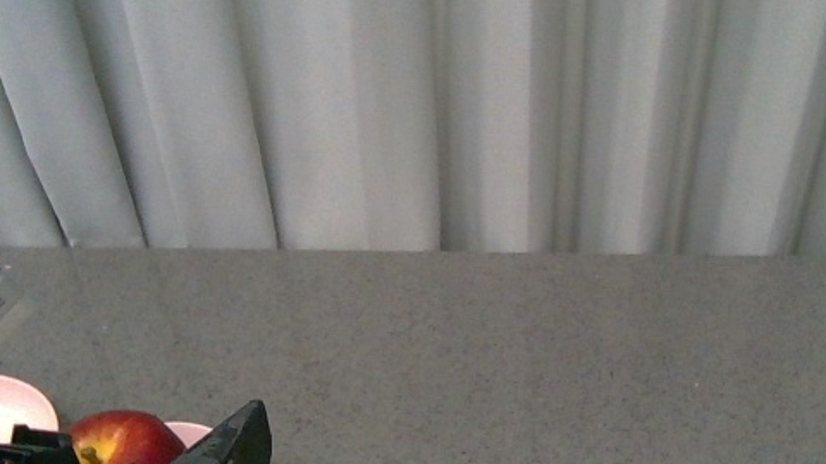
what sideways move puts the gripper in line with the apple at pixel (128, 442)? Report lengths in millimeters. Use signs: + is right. -201
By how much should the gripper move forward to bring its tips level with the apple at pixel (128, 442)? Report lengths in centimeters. 19.7
